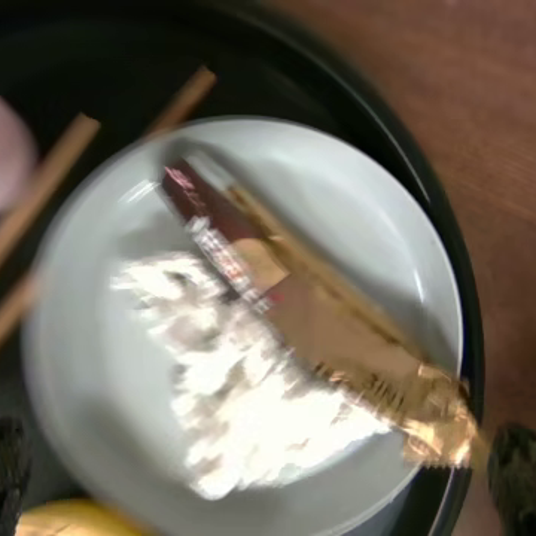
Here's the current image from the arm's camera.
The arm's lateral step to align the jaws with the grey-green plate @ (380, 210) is 5.2 centimeters to the right.
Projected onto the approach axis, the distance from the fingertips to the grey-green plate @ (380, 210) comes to 12.8 centimeters.
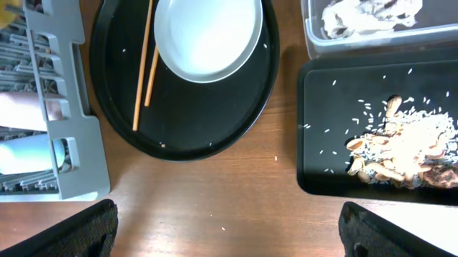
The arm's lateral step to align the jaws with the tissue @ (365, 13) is 17.1 centimeters to the right.
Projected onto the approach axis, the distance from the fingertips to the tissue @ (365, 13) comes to 25.0 centimeters.
